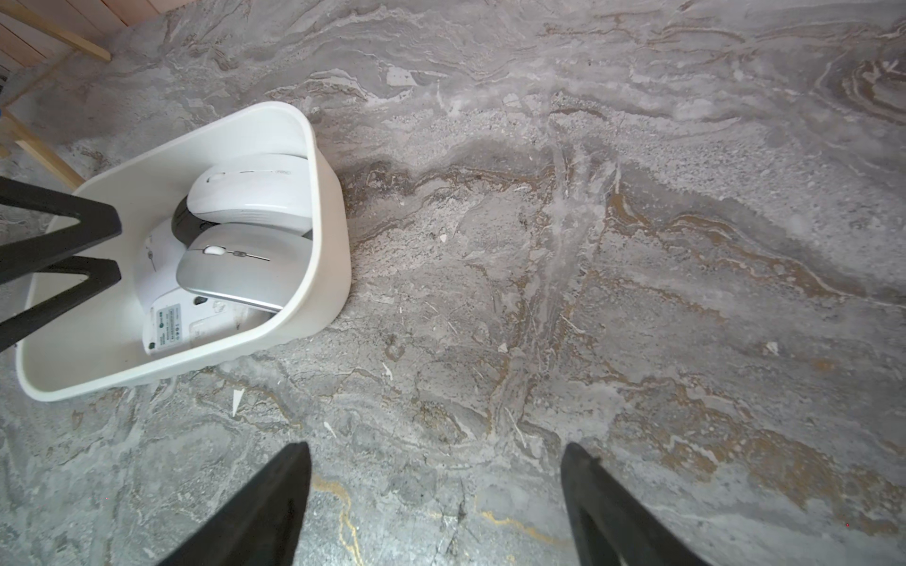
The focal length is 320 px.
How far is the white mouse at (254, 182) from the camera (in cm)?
24.6
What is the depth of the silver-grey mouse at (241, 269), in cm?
22.6
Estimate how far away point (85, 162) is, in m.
0.392
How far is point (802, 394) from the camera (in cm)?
16.7
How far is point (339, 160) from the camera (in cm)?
28.9
